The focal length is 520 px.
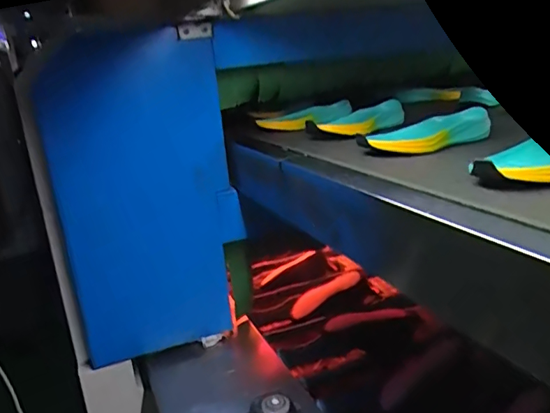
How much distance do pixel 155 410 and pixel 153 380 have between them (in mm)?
75

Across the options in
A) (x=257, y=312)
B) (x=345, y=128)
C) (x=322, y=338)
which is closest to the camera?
(x=345, y=128)

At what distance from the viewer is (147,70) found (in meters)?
0.849

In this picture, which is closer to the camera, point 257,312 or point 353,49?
point 353,49

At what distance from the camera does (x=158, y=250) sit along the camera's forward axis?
4.722 feet

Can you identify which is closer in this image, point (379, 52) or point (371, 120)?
point (371, 120)

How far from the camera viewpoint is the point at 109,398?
1.061 meters

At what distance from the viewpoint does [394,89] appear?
51.75 inches

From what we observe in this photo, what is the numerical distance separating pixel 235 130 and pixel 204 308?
73.6 cm

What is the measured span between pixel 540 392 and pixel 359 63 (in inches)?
30.12

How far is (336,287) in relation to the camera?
127.8 centimetres

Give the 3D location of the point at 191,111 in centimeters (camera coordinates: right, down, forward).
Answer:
(-16.6, -18.9, 102.6)

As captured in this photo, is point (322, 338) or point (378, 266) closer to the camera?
point (378, 266)

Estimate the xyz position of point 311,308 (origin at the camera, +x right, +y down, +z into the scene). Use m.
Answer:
(0.091, 0.253, 1.285)

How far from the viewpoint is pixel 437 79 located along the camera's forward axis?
1.410 metres

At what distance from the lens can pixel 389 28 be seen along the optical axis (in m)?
1.208

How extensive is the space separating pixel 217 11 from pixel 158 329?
986 millimetres

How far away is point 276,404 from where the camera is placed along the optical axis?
0.533 metres

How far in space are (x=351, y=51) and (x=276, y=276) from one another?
0.651 meters

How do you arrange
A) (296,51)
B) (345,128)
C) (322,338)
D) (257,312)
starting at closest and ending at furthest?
(345,128)
(296,51)
(322,338)
(257,312)

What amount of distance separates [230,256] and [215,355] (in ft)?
0.675

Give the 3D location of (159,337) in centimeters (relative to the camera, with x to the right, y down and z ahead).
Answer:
(-34.6, 39.2, 154.7)

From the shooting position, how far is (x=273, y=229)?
1.091 metres
